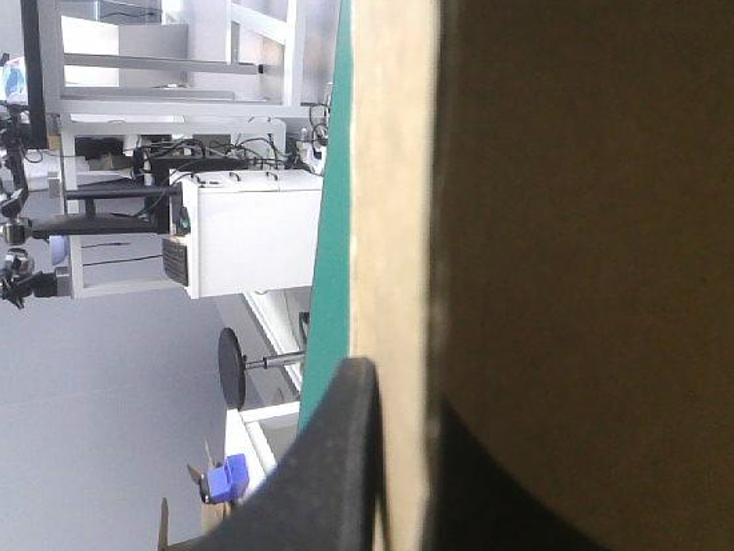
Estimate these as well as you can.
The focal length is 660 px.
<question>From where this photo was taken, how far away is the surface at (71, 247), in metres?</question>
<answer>3.24</answer>
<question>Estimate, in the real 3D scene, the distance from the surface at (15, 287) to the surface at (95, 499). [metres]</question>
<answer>1.13</answer>
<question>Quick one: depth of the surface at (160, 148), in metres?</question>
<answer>3.00</answer>
